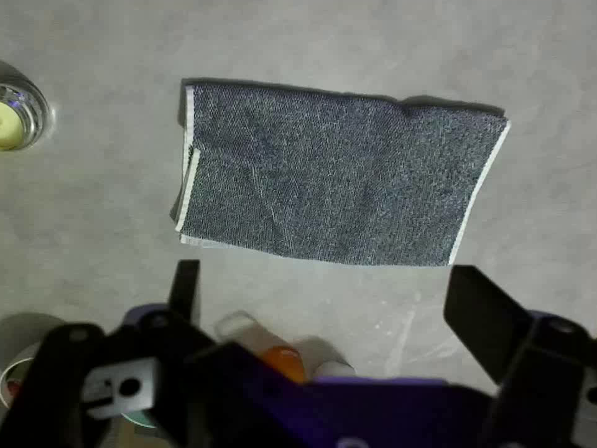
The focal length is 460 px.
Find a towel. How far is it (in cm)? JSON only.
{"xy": [333, 176], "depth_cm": 60.8}
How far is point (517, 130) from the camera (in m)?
0.621
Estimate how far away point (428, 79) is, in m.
0.573
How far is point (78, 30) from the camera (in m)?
0.500
